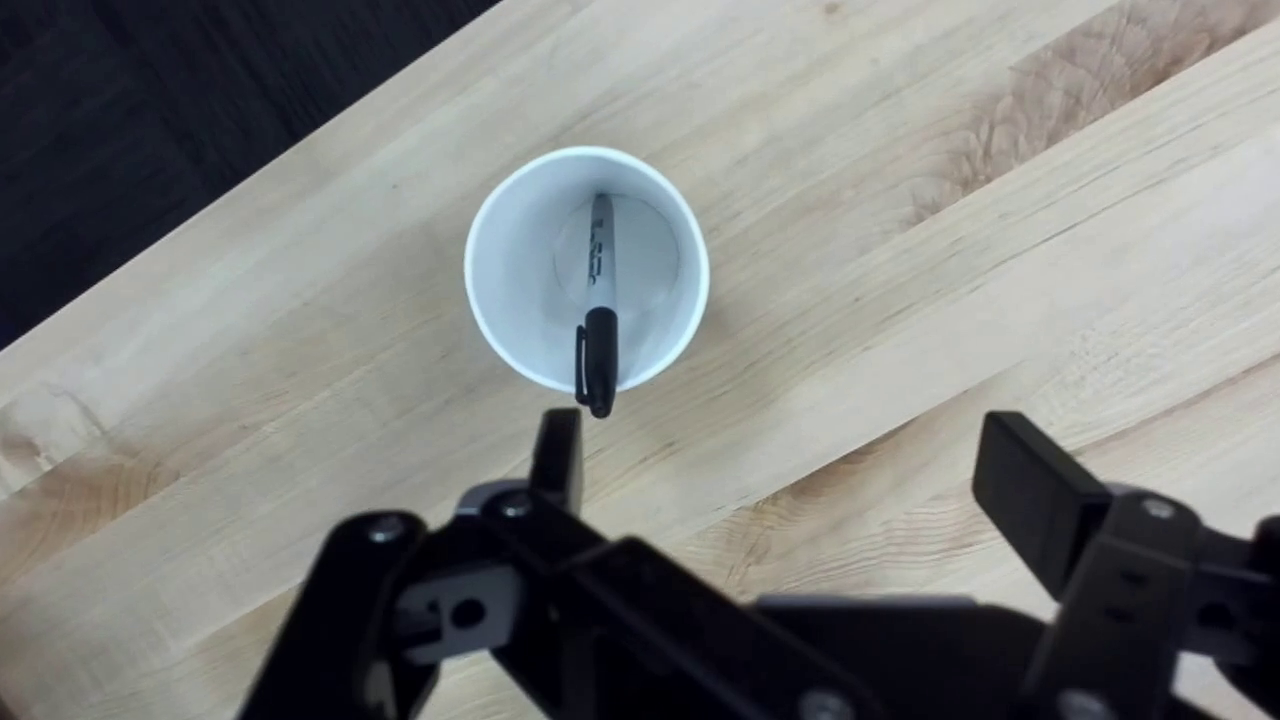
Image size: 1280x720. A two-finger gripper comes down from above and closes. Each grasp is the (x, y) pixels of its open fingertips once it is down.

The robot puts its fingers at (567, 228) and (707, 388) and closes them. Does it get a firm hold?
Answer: Yes

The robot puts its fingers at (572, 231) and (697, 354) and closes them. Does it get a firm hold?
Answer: Yes

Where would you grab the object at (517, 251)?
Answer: [[584, 251], [620, 428]]

